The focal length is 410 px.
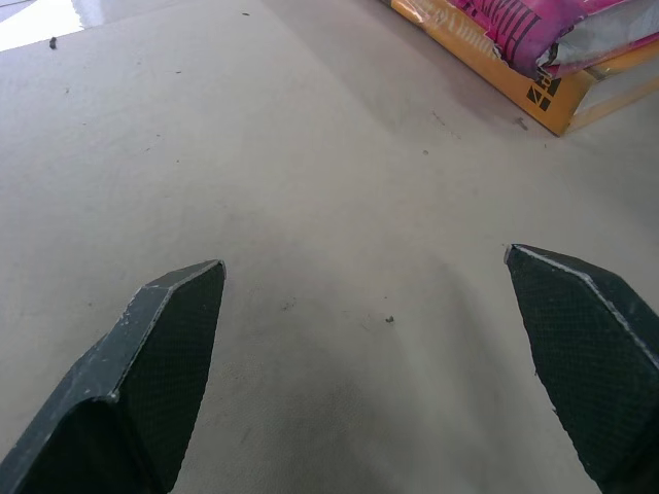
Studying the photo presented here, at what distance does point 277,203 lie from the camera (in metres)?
0.142

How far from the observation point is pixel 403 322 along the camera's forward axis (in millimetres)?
119

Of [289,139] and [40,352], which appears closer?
[40,352]

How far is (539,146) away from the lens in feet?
0.560

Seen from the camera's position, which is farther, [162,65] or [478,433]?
[162,65]

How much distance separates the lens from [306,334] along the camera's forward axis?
0.115 metres

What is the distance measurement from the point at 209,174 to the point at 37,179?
5.9cm

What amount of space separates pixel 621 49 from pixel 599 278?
129 millimetres

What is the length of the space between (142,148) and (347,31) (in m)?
0.122

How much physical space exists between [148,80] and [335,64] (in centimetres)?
8.4

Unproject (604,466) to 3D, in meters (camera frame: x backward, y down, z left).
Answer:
(-0.066, 0.036, -0.045)

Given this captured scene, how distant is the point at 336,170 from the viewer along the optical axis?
153 mm

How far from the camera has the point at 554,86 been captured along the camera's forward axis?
0.534 ft

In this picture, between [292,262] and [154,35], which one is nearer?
[292,262]

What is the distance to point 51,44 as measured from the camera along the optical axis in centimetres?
18.2

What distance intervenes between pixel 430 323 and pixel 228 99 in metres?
0.123

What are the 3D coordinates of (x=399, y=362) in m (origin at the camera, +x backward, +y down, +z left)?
(-0.112, 0.032, -0.019)

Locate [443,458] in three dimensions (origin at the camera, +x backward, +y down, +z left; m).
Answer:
(-0.100, 0.052, -0.028)

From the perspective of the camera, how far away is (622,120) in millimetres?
183

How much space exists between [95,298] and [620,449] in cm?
12.7

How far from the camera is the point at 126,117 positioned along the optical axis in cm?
16.0
